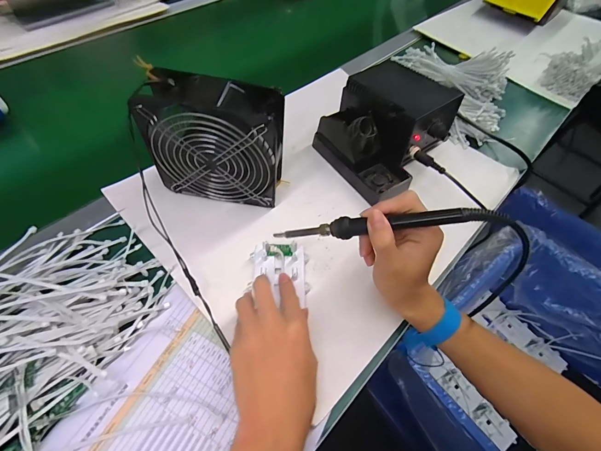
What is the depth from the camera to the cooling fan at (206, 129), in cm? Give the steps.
Edge pixels: (129, 111), (284, 111)
True span across the view ≈ 18.6 cm
Apparent span = 284 − 129 = 155 px
Focal length ≈ 310 px
Distance = focal length × true span ÷ apparent span = 310 × 18.6 ÷ 155 = 37.2 cm
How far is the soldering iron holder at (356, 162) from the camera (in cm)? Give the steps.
Edge pixels: (312, 142), (408, 142)
True span across the view ≈ 14.1 cm
Apparent span = 408 − 312 = 96 px
Distance = focal length × true span ÷ apparent span = 310 × 14.1 ÷ 96 = 45.5 cm
